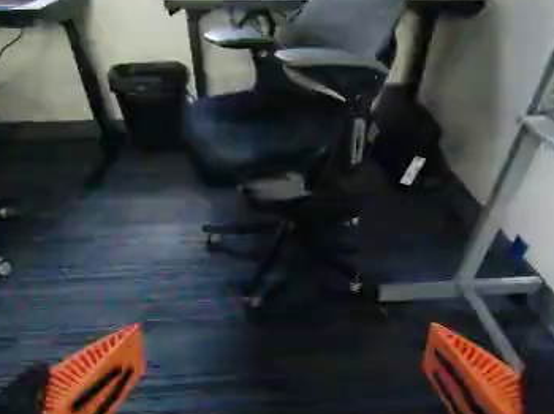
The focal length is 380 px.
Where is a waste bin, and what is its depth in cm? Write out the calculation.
Position in the image: (151, 90)
Opposite edges: (147, 63), (147, 149)
Span in the image = 149 - 63 = 86 px
Physical span ≈ 42.0 cm
Distance from the camera = focal length · physical span / span in the image = 380 · 42.0 / 86 = 185.6 cm
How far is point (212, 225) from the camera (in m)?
1.483
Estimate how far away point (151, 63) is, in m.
1.918
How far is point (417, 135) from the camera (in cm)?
175.3
